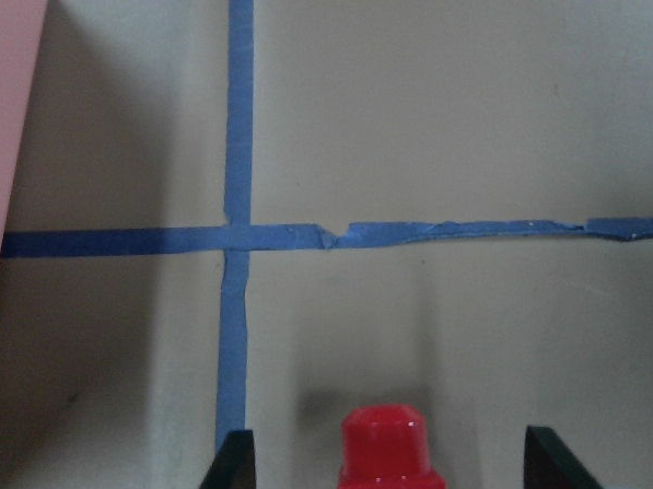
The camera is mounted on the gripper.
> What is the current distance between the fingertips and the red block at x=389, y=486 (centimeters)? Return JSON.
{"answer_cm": 1.5}
